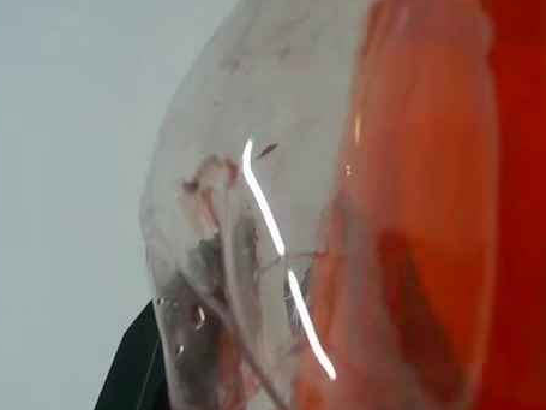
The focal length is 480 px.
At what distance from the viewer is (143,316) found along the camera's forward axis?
0.075 metres

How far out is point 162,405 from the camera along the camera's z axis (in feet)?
0.221

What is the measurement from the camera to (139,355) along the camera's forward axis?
0.230 feet

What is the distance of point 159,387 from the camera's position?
0.219ft
